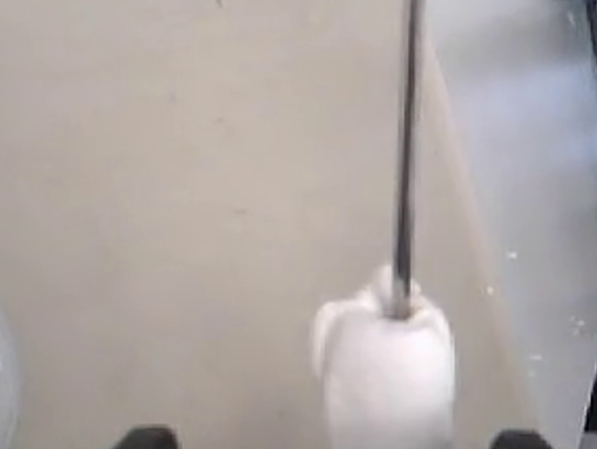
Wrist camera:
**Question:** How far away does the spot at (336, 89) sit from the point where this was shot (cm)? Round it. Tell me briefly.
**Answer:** Looks like 60 centimeters.

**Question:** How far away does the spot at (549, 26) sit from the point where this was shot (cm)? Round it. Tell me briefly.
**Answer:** Looks like 138 centimeters.

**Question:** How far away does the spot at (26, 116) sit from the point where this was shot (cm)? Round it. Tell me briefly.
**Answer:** Looks like 34 centimeters.

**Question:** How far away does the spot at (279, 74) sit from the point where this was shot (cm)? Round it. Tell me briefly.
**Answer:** Looks like 53 centimeters.

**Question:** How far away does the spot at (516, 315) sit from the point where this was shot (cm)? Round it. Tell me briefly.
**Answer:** Looks like 87 centimeters.

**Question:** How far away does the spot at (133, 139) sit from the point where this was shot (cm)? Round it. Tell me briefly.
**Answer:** Looks like 39 centimeters.

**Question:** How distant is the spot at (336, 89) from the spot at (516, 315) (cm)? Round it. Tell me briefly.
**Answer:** Just about 35 centimeters.

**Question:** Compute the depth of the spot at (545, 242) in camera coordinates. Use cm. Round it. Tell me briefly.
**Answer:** Depth: 104 centimeters.

